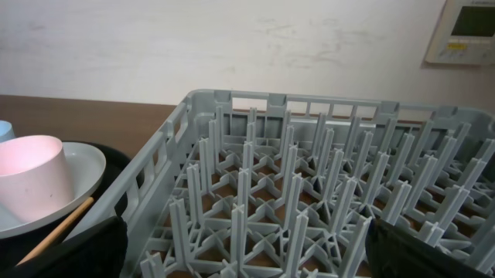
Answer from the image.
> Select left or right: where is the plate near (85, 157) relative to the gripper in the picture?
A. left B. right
A.
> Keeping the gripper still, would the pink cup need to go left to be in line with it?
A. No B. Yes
A.
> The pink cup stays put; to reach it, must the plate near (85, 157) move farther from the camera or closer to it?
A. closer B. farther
A.
